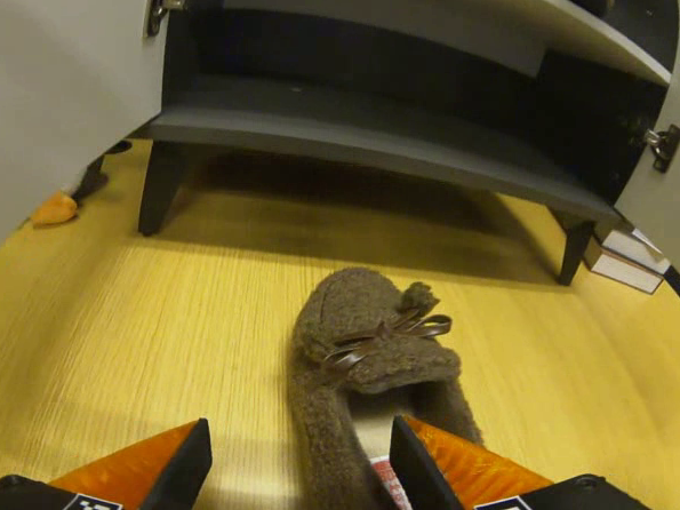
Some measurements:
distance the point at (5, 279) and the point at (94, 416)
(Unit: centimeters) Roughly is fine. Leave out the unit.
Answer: 17
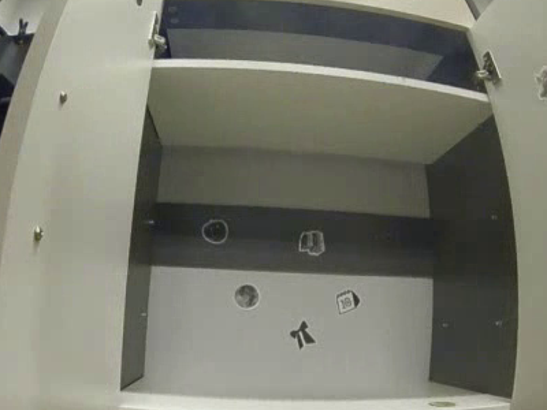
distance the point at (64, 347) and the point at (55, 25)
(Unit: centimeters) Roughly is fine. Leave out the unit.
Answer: 25
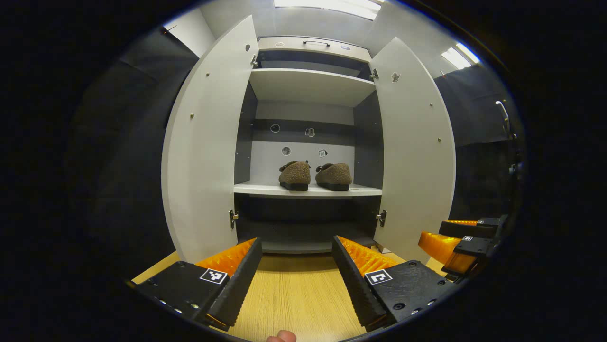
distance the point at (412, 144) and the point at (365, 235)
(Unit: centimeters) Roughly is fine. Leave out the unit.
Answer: 40
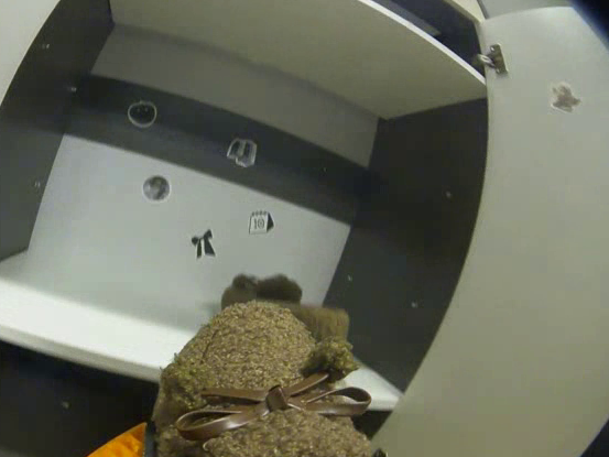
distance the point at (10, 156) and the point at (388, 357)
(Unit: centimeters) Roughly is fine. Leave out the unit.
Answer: 51
